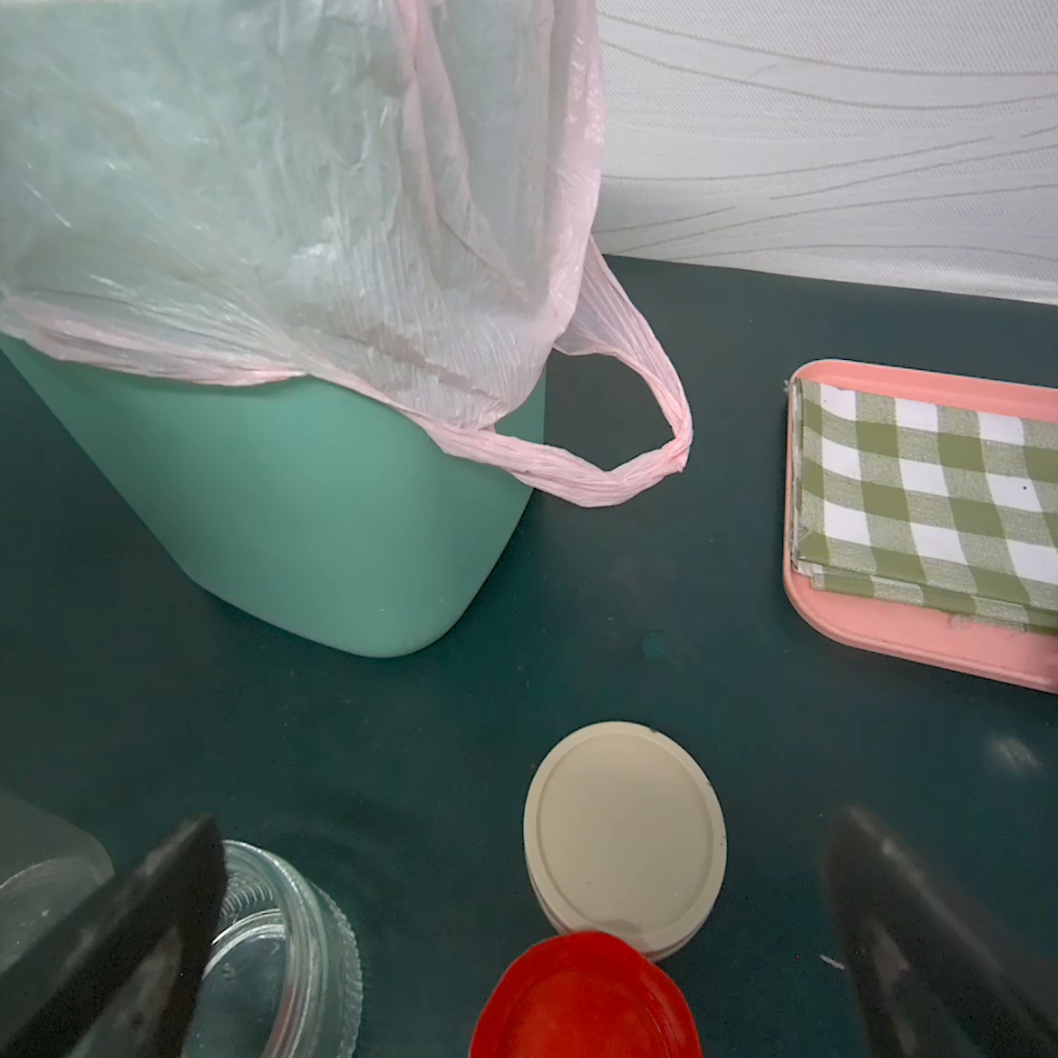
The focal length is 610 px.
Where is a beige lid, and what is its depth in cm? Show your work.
Pixel: (626, 825)
Endpoints: (526, 806), (724, 864)
Size in the image = sqrt((724 - 526)**2 + (864 - 806)**2) = 206 px
Real size ~ 7.8 cm
Distance = focal length * real size / size in the image = 610 * 7.8 / 206 = 23.1 cm
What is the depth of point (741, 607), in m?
0.330
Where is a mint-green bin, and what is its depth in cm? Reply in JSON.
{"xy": [299, 497], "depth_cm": 22.6}
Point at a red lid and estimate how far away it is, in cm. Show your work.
Pixel: (583, 999)
Endpoints: (492, 994), (681, 994)
Size in the image = 681 - 492 = 189 px
Real size ~ 6.3 cm
Distance = focal length * real size / size in the image = 610 * 6.3 / 189 = 20.3 cm
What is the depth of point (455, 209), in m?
0.178
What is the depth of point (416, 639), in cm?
31.2
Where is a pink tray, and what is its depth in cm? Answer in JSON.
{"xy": [897, 629], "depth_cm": 31.1}
